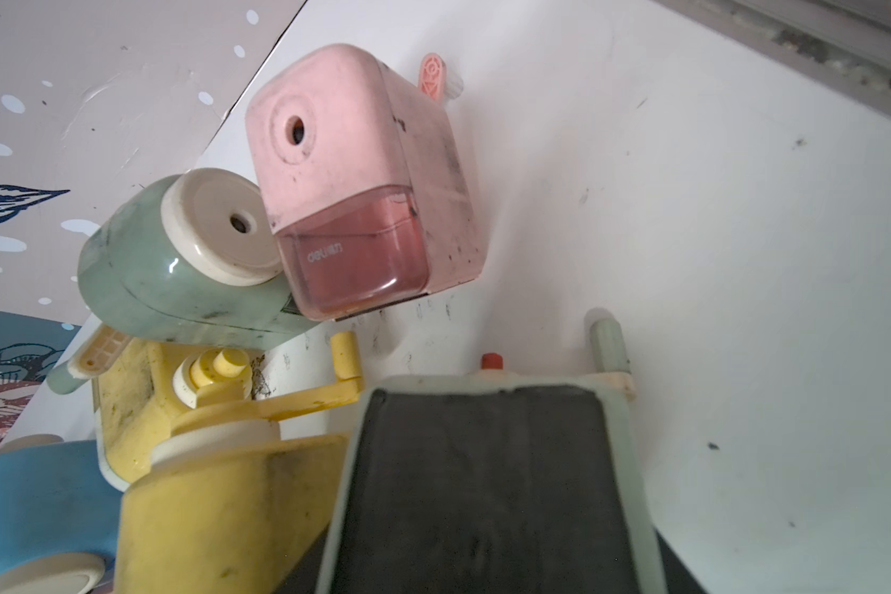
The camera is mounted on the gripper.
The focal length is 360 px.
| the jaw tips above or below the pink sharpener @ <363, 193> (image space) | Below. |
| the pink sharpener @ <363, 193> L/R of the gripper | Left. |
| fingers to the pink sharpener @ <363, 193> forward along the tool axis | 5 centimeters. |
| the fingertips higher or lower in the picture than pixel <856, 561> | Higher. |
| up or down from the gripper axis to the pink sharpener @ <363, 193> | Up. |
